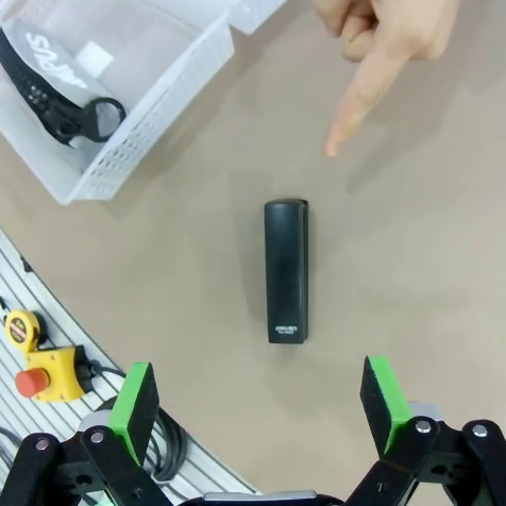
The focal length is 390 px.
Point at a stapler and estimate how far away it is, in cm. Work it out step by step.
Position in the image: (287, 270)
Endpoints: (286, 199), (286, 343)
Apparent size = 343 − 199 = 144 px
Actual size ≈ 11.2 cm
Depth = focal length × actual size / apparent size = 390 × 11.2 / 144 = 30.3 cm
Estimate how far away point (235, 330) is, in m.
0.340
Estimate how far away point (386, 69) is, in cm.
20.4
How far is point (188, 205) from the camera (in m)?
0.348
